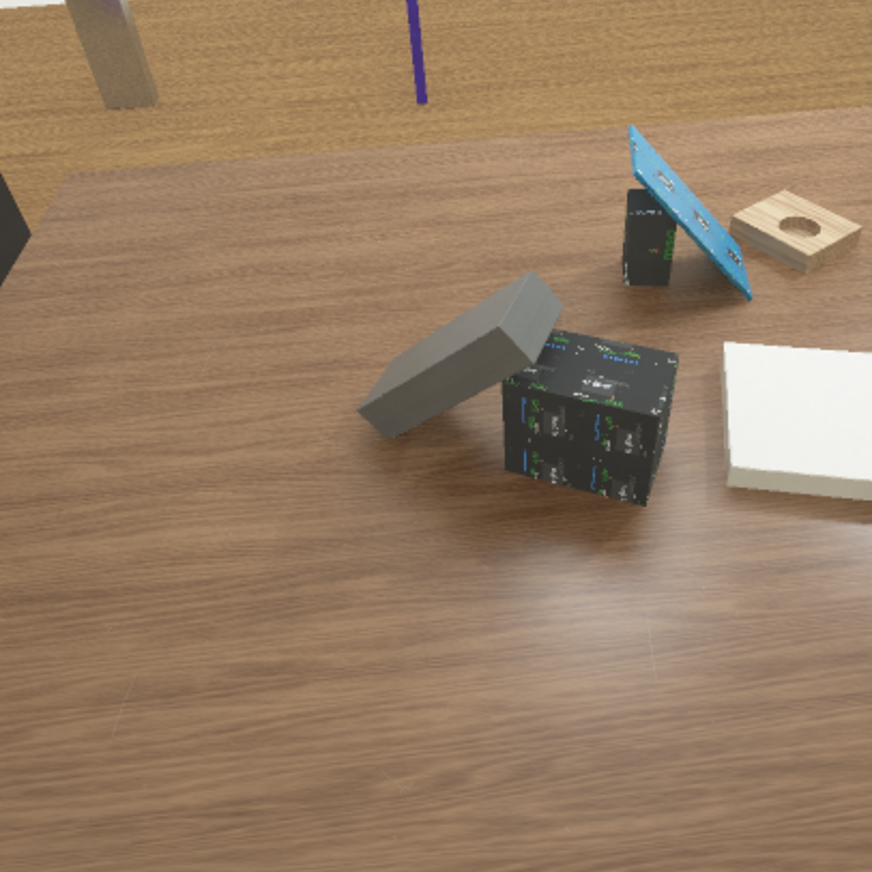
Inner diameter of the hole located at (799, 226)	0.041 m
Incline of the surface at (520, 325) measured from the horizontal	47 deg
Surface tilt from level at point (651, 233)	90 deg
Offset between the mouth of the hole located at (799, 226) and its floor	0.014 m
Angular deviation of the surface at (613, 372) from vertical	90 deg
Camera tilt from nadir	44 deg
